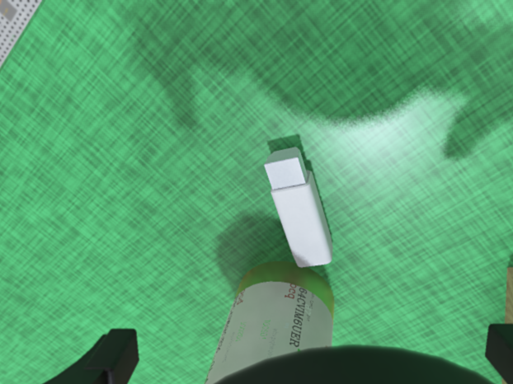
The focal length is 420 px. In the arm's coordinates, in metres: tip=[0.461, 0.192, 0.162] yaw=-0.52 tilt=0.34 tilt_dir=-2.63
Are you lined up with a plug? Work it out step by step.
Plug: at (299, 208)
Going straight down, the gripper lands at: (330, 193)
Offset right in the picture ≈ -0.011 m
Offset up in the picture ≈ 0.001 m
Picture right, in the arm's axes = (cos(yaw), sin(yaw)) = (cos(-0.52), sin(-0.52)) = (0.868, -0.497)
Picture up, in the arm's axes = (-sin(yaw), cos(yaw)) = (0.497, 0.868)
Move = offset right × picture right + offset up × picture up = -0.011 × (0.868, -0.497) + 0.001 × (0.497, 0.868) = (-0.009, 0.006) m
Target = tip + move = (0.461, 0.192) + (-0.009, 0.006) = (0.452, 0.198) m
Distance to move = √((-0.009)² + 0.006²) = 0.011 m
Lined up (within 0.02 m)? 0.011 < 0.02, so yes
